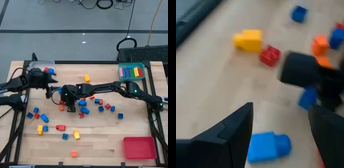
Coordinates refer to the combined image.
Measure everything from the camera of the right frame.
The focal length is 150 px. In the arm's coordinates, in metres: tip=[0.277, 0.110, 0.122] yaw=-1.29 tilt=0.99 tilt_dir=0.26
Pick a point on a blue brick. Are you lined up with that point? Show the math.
Blue brick: at (268, 145)
Spot straight below the gripper: (273, 148)
Error right in the picture ≈ -0.006 m
Error up in the picture ≈ 0.004 m
Picture right, in the arm's axes = (cos(yaw), sin(yaw)) = (cos(-1.29), sin(-1.29)) = (0.277, -0.961)
Picture up, in the arm's axes = (-sin(yaw), cos(yaw)) = (0.961, 0.277)
Move = error right · picture right + error up · picture up = -0.006 · (0.277, -0.961) + 0.004 · (0.961, 0.277) = (0.002, 0.007) m
Goal = tip + move = (0.277, 0.110) + (0.002, 0.007) = (0.279, 0.117) m
Length of the move = √(0.002² + 0.007²) = 0.007 m
Lined up (within 0.02 m)? 0.007 < 0.02, so yes
